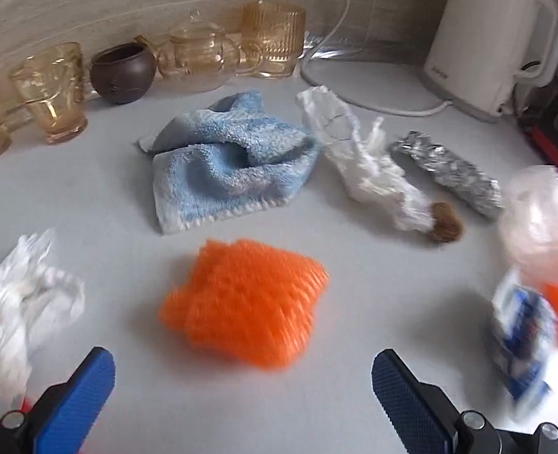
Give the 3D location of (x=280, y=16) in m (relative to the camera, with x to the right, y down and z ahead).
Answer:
(0.009, -0.238, 0.303)

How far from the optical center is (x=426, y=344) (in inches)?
6.61

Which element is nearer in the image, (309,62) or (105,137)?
(105,137)

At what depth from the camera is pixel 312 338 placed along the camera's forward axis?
164mm

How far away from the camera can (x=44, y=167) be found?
23.3cm

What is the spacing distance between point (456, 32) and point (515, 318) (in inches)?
15.43

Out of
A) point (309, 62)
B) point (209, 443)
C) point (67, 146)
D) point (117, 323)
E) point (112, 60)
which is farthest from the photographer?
point (309, 62)

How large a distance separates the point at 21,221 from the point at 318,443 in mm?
259

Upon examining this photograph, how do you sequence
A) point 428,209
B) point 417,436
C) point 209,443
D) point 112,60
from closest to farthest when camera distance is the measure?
point 417,436 → point 209,443 → point 428,209 → point 112,60

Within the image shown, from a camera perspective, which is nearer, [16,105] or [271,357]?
[271,357]

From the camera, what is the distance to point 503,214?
0.783 ft

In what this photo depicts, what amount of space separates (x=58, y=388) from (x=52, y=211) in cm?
18.3

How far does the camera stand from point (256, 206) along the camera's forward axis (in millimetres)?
219

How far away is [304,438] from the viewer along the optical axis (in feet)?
0.425

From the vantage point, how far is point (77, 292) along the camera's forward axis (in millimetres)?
149

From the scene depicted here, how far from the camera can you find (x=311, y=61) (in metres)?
0.408

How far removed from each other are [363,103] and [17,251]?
35.2cm

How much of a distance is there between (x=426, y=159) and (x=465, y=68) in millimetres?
223

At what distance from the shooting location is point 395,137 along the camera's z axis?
30.5cm

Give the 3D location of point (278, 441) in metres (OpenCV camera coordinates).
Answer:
(0.002, 0.101, 0.127)

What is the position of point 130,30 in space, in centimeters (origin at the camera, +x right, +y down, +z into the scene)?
(-16.0, -23.5, 28.9)

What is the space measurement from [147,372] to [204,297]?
53 mm

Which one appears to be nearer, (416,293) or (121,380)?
(121,380)
